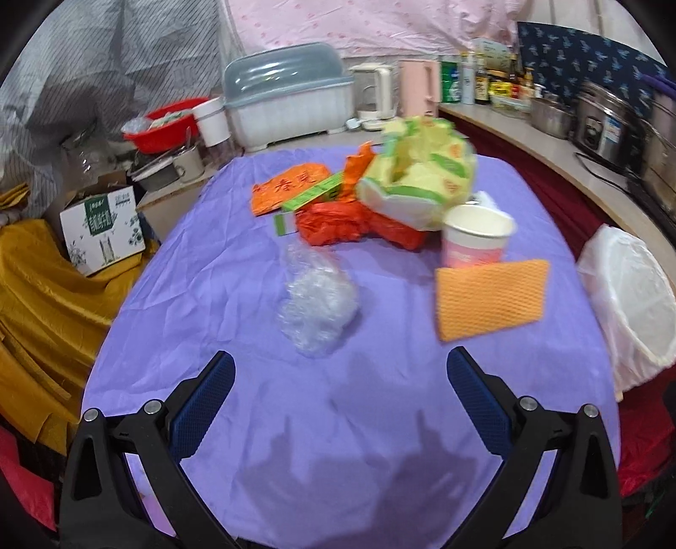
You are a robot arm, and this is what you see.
Say the depth of the purple-clothed bench @ (237, 296).
About 293 mm

How far does the spot at pixel (477, 81) sit from the spot at pixel (242, 222)?
About 1106 mm

What's the camera's distance to the spot at pixel (199, 394)?
About 76 mm

Need the closer of the spot at pixel (270, 270) and the spot at pixel (477, 81) to the camera.
The spot at pixel (270, 270)

how far apart the purple-clothed bench @ (237, 296) and the spot at pixel (331, 459)
About 208 mm

